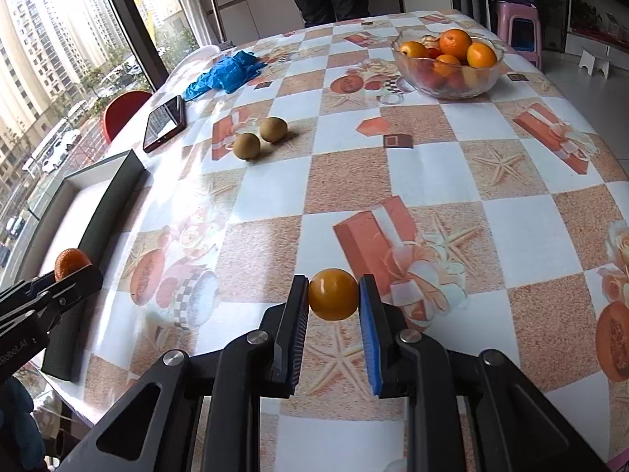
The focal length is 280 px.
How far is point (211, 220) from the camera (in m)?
0.22
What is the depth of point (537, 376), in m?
0.10
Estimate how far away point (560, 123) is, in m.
0.20
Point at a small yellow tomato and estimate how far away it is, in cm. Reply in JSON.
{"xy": [333, 294], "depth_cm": 10.8}
